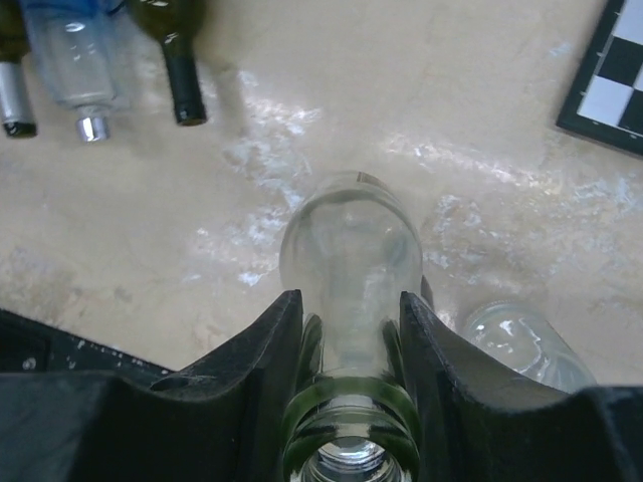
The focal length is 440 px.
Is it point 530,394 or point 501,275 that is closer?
point 530,394

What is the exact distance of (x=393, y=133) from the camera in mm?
438

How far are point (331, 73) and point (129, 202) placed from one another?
267mm

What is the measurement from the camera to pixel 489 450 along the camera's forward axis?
0.194 feet

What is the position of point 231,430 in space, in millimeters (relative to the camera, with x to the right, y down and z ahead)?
(-15, 31, 72)

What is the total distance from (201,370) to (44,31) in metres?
0.459

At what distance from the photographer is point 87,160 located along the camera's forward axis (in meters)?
0.512

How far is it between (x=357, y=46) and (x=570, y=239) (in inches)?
11.30

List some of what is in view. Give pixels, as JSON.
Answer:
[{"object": "clear wine bottle", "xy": [352, 231]}]

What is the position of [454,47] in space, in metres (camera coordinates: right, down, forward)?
(0.129, -0.187, 0.414)

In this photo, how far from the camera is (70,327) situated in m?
0.551

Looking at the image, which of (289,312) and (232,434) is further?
(289,312)

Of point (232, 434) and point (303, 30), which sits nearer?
point (232, 434)

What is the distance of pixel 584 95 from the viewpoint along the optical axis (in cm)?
37.9

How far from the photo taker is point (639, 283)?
41.0 cm

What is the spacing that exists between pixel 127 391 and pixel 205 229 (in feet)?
1.536

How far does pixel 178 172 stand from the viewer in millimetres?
492

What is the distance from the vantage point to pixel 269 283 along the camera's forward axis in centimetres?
49.0
